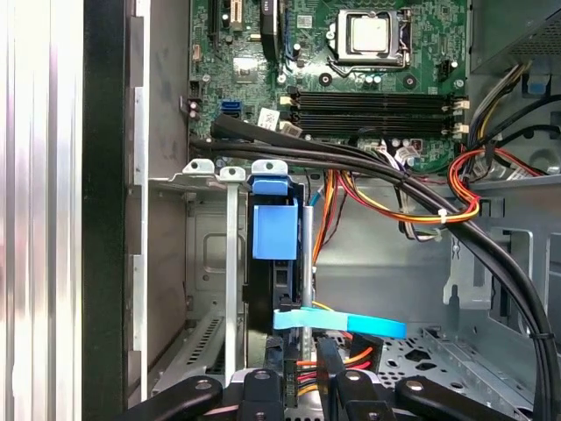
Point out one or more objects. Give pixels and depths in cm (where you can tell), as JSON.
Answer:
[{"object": "disk", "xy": [279, 264], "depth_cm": 17.3}, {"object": "drive cage", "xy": [206, 179], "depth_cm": 18.2}, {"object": "blue SATA cable", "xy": [341, 322]}]

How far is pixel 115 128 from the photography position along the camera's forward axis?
0.150 metres

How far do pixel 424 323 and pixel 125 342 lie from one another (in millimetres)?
272

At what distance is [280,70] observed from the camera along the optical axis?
0.306 m

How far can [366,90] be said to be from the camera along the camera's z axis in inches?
12.07

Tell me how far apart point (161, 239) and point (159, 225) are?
1.1 cm

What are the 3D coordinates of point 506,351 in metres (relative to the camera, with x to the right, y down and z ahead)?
(0.164, 0.099, 0.250)

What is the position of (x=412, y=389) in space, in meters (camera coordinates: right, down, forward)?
(0.039, 0.052, 0.101)

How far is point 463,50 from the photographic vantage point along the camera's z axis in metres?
0.308

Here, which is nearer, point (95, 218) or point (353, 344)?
point (95, 218)

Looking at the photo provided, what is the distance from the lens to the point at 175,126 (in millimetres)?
275

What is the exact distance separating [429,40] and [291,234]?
251 millimetres

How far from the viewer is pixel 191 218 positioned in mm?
322

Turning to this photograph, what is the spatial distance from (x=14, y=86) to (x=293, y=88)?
264mm

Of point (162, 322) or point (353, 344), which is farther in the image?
point (162, 322)

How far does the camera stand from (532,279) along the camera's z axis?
22.0 centimetres

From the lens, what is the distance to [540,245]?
0.706 ft
